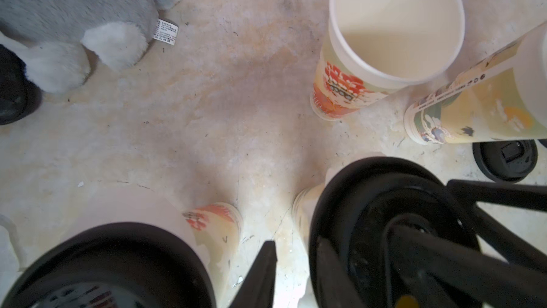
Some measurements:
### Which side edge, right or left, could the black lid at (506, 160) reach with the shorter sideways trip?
right

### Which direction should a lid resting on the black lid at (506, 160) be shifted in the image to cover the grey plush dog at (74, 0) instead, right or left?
left

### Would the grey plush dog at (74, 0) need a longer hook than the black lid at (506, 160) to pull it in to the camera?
no

